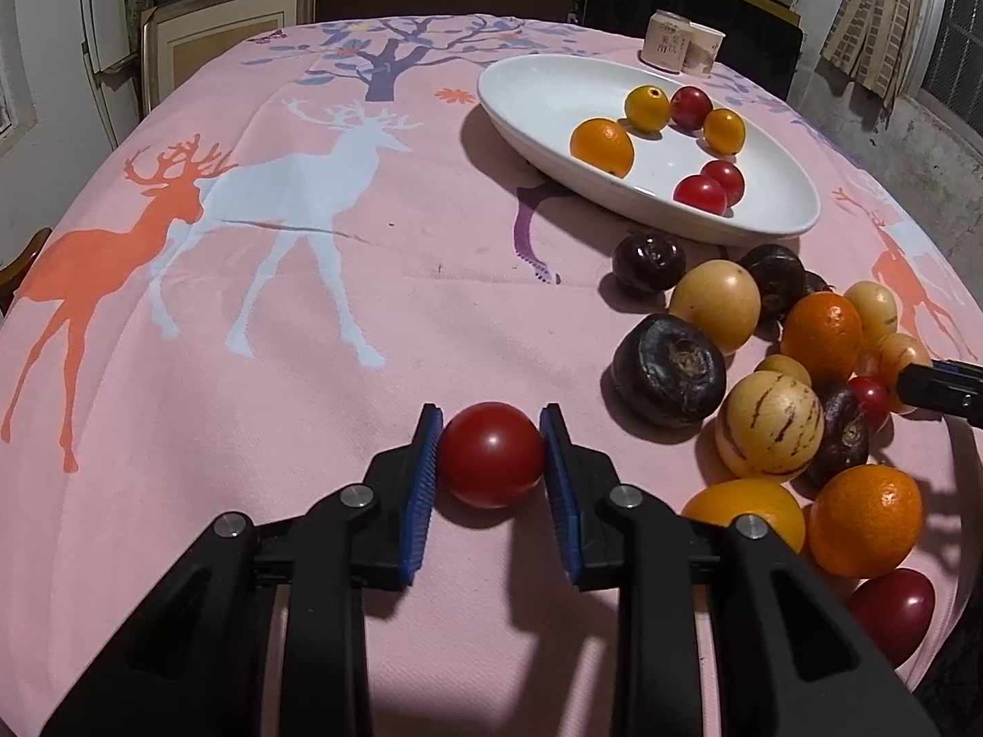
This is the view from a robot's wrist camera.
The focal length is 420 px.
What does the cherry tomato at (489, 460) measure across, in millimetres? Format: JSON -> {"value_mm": 29}
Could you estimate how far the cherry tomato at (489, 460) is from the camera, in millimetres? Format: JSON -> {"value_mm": 100}
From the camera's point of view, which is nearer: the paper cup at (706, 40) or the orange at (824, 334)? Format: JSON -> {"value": "orange"}
